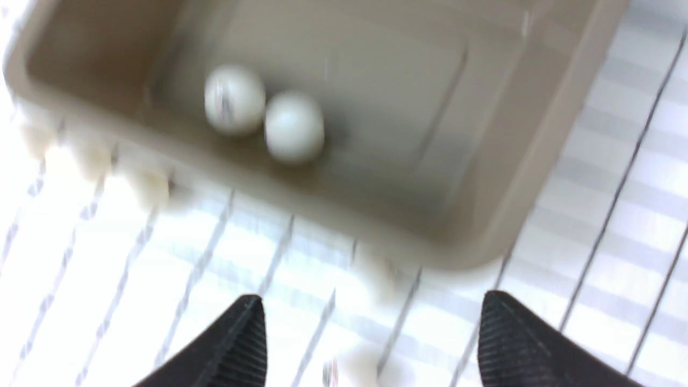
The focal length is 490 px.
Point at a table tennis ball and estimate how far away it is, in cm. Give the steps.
Pixel: (294, 122)
Edges: (265, 128), (323, 128)
Size in pixels = 323 - 265 = 58 px
Physical size ≈ 3.7 cm
Distance from the camera = focal length × physical size / size in pixels = 490 × 3.7 / 58 = 31.3 cm
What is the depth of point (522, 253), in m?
0.31
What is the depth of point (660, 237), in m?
0.30
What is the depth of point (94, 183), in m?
0.35
